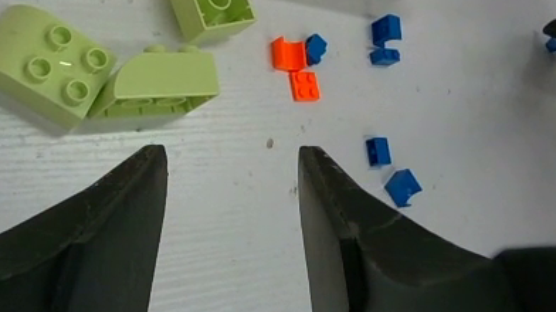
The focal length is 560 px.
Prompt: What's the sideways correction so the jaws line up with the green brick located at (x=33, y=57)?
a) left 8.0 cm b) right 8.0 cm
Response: a)

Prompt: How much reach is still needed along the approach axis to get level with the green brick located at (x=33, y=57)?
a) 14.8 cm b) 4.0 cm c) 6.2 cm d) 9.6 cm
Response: c)

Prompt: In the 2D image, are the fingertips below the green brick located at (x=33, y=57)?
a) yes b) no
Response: a)

